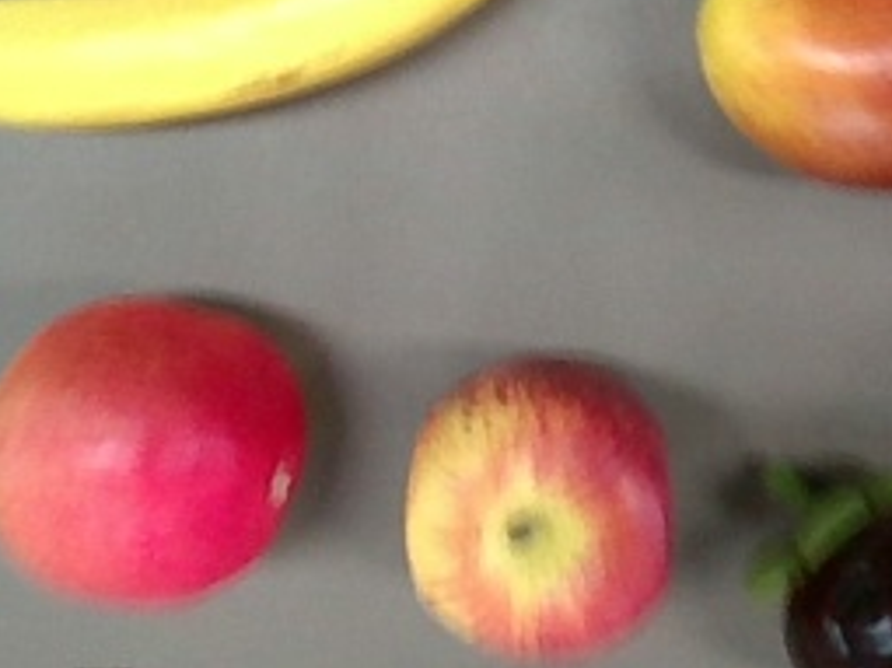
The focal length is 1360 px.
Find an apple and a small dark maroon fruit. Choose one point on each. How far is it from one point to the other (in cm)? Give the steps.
Apple: at (536, 519), depth ≈ 32.0 cm
Small dark maroon fruit: at (886, 575), depth ≈ 34.0 cm
Difference in the image plane ≈ 8.8 cm
Depth difference = 34.0 − 32.0 = 2.0 cm
Total distance = √(difference in the image plane² + depth difference²) = √(8.8² + 2.0²) = 9.0 cm
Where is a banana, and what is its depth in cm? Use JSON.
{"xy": [159, 50], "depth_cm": 33.4}
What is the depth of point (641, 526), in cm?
32.3
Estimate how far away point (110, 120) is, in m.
0.345
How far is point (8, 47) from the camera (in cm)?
33.8
